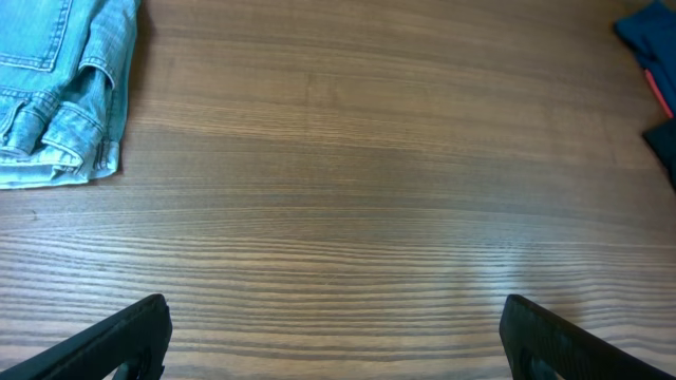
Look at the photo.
<question>am i left of the denim at (67, 37)
Answer yes or no.</question>
<answer>No</answer>
<question>how far do the fingers have to go forward to get to the denim at (67, 37)
Use centimetres.</question>
<answer>Around 30.5 centimeters</answer>
<question>Quick one: in the hand's frame, is the denim at (67, 37) up or down from the tool line, and how far? Use centimetres.</question>
<answer>6.1 centimeters up</answer>
